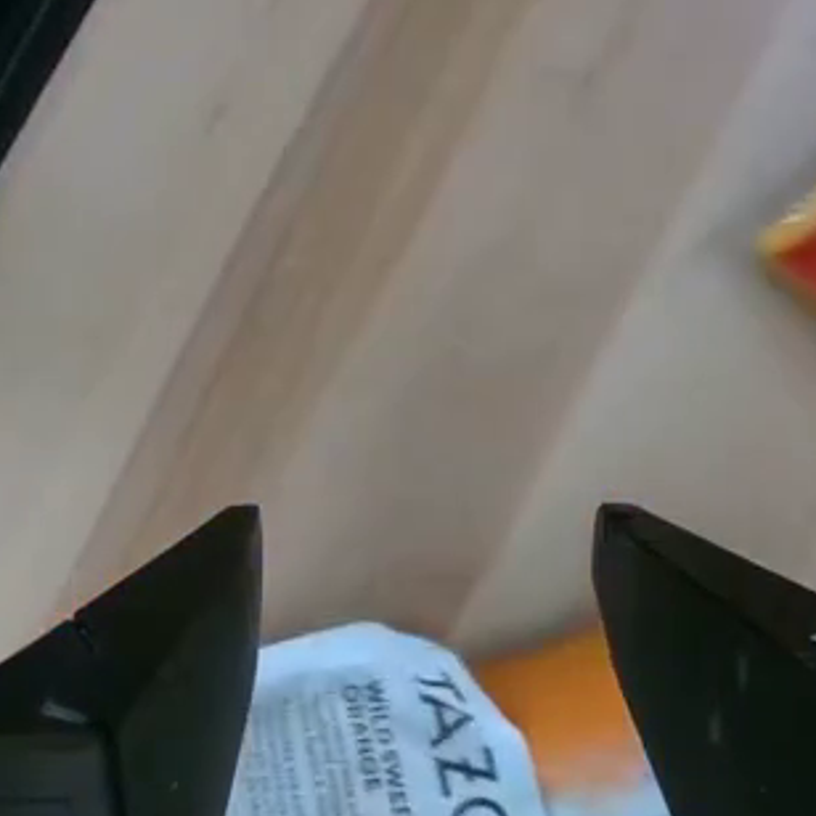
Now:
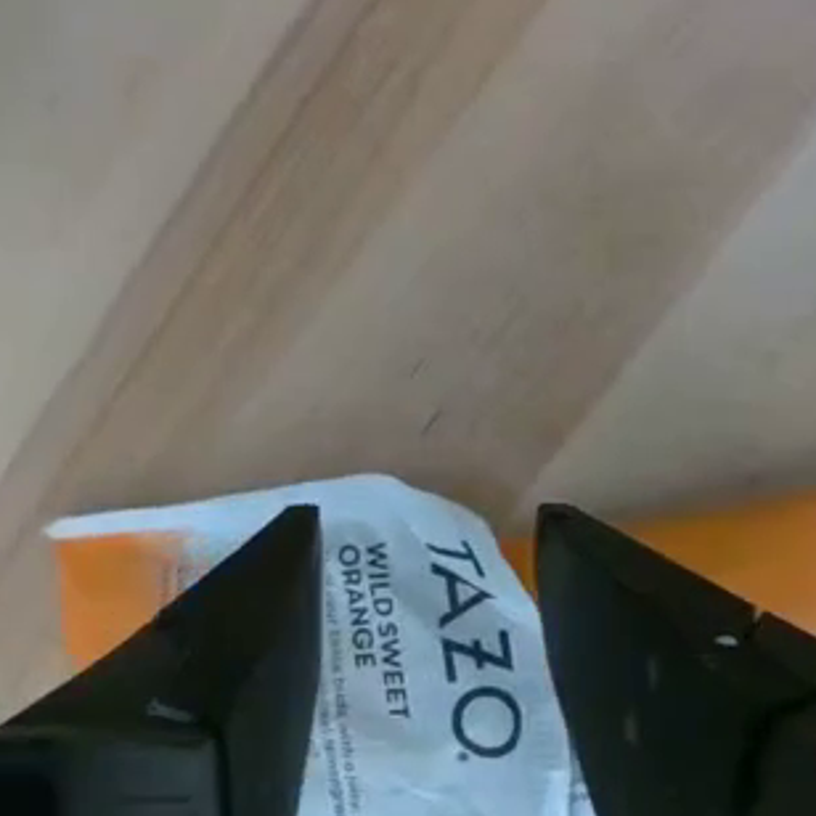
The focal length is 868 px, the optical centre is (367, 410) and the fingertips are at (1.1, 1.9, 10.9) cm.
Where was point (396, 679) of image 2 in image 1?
[400, 799]
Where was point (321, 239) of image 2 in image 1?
[260, 446]
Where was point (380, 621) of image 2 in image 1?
[382, 749]
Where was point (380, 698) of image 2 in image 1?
[387, 815]
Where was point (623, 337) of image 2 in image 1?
[514, 487]
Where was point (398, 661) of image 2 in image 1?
[401, 782]
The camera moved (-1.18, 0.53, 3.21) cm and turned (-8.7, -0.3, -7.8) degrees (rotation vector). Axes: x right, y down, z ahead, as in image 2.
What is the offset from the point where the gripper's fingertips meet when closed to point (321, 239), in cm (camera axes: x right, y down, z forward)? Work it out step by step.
In image 1: (260, 446)
Lens distortion: small
With the camera's turn undone = (260, 446) rotated by (8.7, 0.3, 7.8) degrees = (269, 300)
Parallax in y = 300 - 239 = 61 px
Pixels from centre = 300 - 410 = -110 px
Depth = (focal length × move down - pixels from centre × move ahead) / parallax = (868 × 0.53 - (-110) × 3.21) / 61 = (460.04 - (-353.1)) / 61 = 813.14 / 61 = 13.3 cm
Right of the camera = (x - centre x) × depth / focal length = (321 - 367) × 13.3 / 868 = -0.7 cm
Down from the camera = (y - centre y) × depth / focal length = (239 - 410) × 13.3 / 868 = -2.6 cm
From the fingertips = (right, down, depth) - fingertips = (-0.7, -2.6, 13.3) - (1.1, 1.9, 10.9) = (-1.8, -4.5, 2.4) cm
Is that point where the fingertips would close? no
